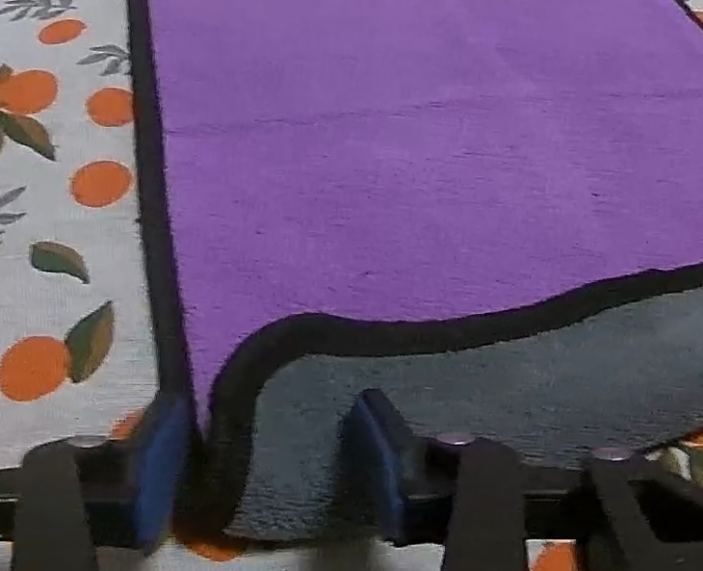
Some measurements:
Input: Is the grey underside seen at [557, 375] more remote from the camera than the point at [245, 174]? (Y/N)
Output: N
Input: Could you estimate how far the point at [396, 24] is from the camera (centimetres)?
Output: 29.5 cm
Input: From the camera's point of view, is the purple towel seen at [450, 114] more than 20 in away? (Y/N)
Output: N
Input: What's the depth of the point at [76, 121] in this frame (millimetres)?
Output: 238 mm
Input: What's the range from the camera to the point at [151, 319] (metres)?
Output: 0.193 m
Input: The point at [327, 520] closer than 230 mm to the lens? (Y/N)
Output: Y
